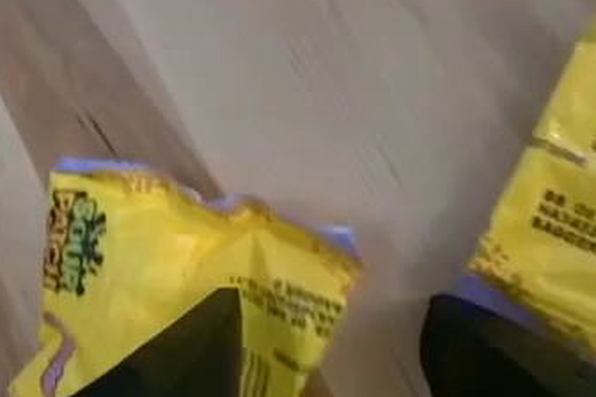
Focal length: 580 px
From the wrist camera, does the yellow candy packet at (153,247) show up left or right of the gripper?
left
Find the depth of the yellow candy packet at (153,247). (in millimetres) Just the number.
106
